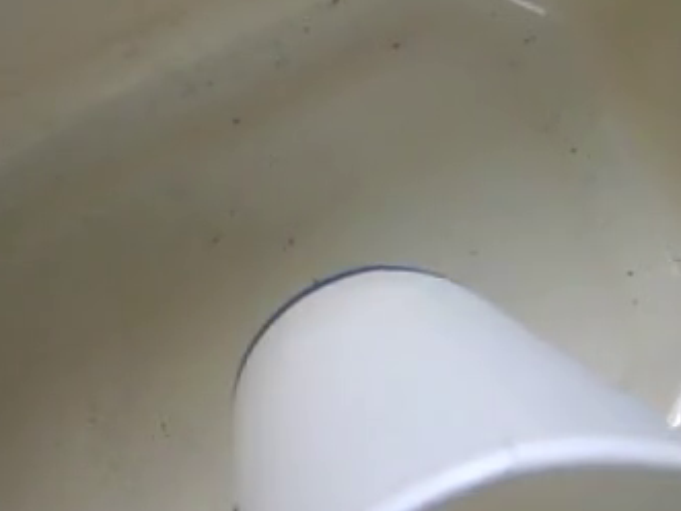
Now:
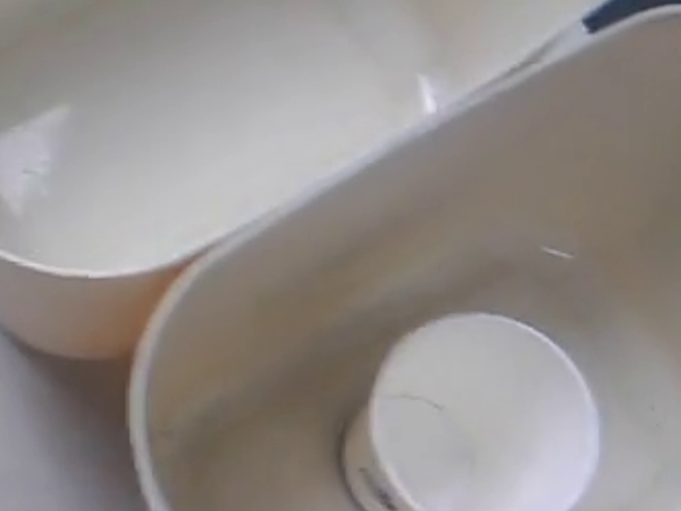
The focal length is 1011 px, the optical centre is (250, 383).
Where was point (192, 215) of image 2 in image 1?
out of view
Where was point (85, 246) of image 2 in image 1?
out of view
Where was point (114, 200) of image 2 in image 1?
out of view
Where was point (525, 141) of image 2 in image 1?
out of view
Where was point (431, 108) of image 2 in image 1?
out of view
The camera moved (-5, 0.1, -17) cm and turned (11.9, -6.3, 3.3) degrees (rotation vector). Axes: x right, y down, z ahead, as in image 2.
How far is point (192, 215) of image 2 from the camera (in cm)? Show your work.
In image 1: out of view, so can't triangulate
Depth by eye ≈ 40.4 cm
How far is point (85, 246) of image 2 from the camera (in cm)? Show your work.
In image 1: out of view, so can't triangulate
Depth by eye ≈ 39.6 cm
